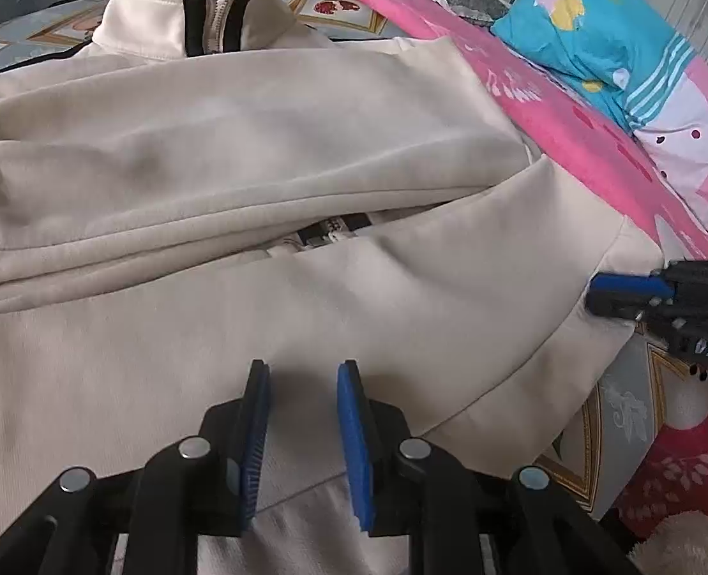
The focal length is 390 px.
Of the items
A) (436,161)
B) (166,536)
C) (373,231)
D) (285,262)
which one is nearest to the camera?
(166,536)

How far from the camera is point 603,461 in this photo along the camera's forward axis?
0.547 ft

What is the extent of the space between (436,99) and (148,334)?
0.909ft

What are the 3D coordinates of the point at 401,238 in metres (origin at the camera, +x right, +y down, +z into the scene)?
(0.023, -0.022, 0.181)

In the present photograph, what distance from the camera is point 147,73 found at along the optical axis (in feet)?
0.631

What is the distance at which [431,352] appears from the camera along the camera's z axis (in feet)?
0.489

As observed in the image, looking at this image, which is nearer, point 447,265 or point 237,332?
point 237,332

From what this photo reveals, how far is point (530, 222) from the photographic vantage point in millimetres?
231

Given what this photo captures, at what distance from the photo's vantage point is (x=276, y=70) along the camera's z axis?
24.2 centimetres

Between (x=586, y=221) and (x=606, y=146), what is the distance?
30.3 cm

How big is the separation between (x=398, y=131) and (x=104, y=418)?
23.2cm

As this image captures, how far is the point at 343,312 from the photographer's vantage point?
5.74 inches

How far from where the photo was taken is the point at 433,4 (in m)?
0.615

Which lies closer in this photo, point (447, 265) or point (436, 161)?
point (447, 265)

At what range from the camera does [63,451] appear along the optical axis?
84 millimetres

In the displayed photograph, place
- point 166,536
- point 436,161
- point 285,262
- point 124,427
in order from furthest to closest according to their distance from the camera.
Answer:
point 436,161
point 285,262
point 124,427
point 166,536

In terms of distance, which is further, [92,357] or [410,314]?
[410,314]

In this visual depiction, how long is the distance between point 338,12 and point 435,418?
18.75 inches

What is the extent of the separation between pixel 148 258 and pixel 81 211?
0.133 ft

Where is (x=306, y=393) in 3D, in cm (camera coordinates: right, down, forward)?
(-1.5, 3.5, 12.4)

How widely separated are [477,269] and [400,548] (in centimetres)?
13.1

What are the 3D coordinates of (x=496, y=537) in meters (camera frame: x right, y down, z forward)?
(0.032, 0.053, 0.068)

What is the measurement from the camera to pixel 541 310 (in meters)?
0.187
